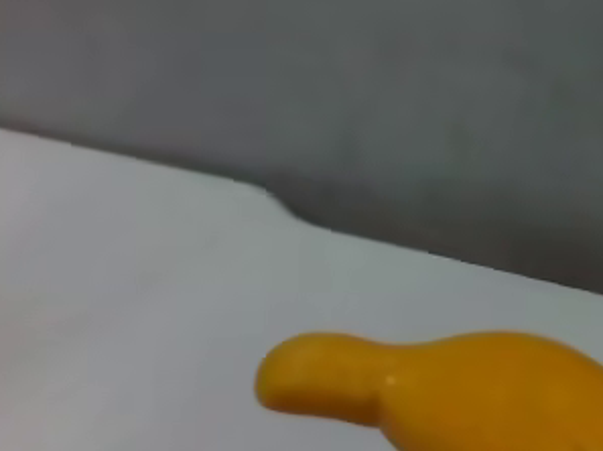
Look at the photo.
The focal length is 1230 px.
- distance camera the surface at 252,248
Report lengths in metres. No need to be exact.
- Depth: 0.62 metres.
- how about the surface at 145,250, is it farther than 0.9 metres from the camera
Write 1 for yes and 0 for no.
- 0
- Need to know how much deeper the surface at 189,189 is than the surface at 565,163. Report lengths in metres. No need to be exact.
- 0.09 metres more distance.
